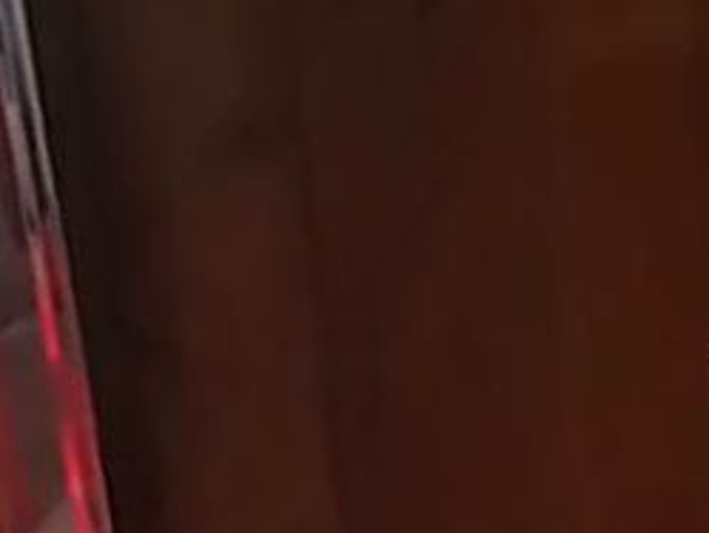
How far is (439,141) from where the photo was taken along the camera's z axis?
1.370 metres

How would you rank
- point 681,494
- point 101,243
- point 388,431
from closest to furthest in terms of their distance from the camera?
point 101,243 < point 388,431 < point 681,494

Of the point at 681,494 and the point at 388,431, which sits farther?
the point at 681,494

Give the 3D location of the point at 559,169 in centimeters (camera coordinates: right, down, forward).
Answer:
(16.5, -7.8, 143.2)

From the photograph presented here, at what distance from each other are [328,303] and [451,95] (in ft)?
0.602

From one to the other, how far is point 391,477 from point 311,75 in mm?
355

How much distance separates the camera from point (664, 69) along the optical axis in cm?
144.2

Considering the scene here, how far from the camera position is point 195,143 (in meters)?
1.335

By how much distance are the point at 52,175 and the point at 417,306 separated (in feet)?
0.989

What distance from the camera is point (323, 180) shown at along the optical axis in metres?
1.331

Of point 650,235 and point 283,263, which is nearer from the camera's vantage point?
point 283,263

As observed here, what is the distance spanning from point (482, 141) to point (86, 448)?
14.76 inches

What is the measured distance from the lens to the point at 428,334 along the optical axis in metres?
1.426

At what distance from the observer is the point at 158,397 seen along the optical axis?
52.41 inches

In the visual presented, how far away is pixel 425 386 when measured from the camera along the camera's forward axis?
1.447m

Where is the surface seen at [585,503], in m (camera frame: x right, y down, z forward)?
(0.206, 0.212, 1.594)

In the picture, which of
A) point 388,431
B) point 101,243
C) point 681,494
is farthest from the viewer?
point 681,494

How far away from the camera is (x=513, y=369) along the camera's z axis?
4.920 ft

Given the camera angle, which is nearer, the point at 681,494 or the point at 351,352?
the point at 351,352

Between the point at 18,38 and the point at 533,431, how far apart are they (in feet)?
1.837

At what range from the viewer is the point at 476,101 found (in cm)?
137.1

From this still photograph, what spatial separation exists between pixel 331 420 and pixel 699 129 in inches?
15.53

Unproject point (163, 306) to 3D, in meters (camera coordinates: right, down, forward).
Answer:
(-0.138, 0.029, 1.329)
